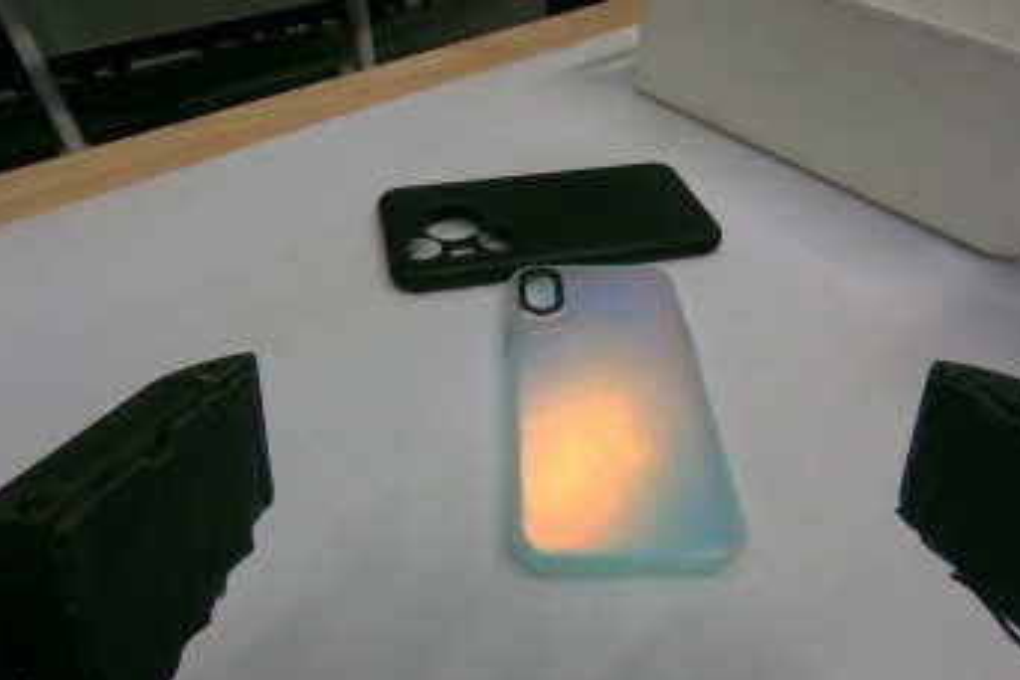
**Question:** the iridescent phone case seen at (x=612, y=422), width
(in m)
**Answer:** 0.077 m

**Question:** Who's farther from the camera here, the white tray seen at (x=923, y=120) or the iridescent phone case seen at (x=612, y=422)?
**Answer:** the white tray

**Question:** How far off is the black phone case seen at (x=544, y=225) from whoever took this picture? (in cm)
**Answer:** 31.8 cm

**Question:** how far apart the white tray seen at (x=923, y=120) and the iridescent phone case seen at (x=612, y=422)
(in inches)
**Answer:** 9.0 in

